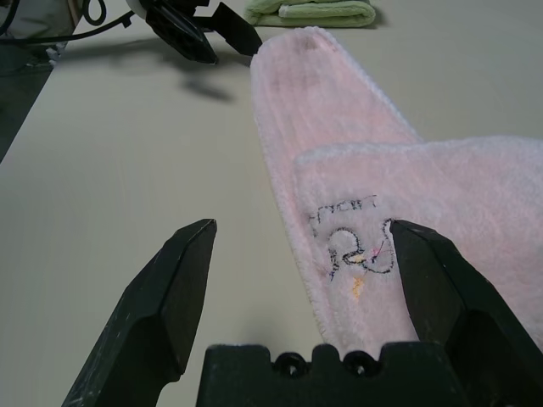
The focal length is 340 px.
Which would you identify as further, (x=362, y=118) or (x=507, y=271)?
(x=362, y=118)

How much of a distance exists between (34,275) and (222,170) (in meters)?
0.12

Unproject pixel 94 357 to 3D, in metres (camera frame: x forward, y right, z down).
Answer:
(0.068, -0.035, 0.031)

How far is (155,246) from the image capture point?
0.610 feet

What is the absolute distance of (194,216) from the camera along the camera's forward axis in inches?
7.96

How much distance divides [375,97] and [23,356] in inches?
11.74

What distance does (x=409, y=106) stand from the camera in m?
0.30

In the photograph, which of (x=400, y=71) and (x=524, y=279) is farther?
(x=400, y=71)

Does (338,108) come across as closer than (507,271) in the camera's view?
No

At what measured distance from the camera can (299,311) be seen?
16.1 centimetres

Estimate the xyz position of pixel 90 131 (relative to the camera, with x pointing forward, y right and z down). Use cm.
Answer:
(26.2, -13.9, -5.8)

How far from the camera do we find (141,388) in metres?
0.07

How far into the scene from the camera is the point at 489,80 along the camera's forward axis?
341 mm

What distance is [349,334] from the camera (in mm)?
154

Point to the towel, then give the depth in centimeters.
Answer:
[338, 144], 22.8 centimeters

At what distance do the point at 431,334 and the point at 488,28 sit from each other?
1.706ft

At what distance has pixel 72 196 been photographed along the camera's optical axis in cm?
21.1

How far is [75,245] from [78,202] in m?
0.04
